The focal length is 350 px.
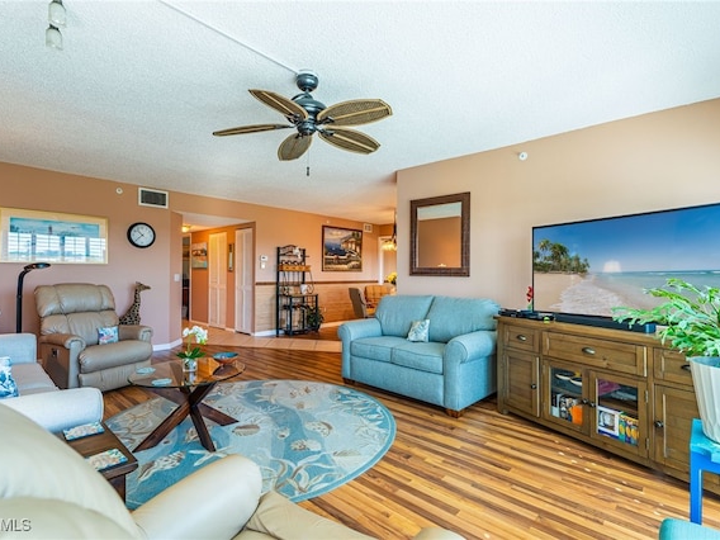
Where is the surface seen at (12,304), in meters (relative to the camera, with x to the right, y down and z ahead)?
(-4.22, 0.42, 4.10)

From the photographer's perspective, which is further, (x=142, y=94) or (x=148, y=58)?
(x=142, y=94)

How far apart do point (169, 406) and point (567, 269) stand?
3.70 metres

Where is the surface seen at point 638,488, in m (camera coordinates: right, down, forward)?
(1.62, 1.27, 2.10)

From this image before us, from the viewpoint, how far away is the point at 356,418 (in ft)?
9.77

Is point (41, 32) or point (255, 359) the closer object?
point (41, 32)

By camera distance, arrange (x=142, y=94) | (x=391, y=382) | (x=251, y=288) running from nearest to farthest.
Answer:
1. (x=142, y=94)
2. (x=391, y=382)
3. (x=251, y=288)

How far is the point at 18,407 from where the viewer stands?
4.80ft

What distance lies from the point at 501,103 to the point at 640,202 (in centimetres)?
143

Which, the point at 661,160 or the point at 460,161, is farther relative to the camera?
the point at 460,161

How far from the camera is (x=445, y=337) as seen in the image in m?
3.68

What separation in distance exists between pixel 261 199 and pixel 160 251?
1.89 m

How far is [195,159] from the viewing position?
3.99 meters

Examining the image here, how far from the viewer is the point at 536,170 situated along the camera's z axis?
352cm

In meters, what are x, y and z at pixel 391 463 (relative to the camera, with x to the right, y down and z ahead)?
(0.20, 1.27, 2.31)

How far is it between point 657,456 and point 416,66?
9.32 ft

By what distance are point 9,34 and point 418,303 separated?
379 centimetres

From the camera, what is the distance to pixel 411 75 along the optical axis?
7.63 feet

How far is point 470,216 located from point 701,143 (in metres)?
1.85

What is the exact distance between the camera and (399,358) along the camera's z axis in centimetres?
339

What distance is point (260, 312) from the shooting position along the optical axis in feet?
22.3

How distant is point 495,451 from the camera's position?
2481 millimetres

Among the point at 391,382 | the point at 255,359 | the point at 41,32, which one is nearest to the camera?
the point at 41,32
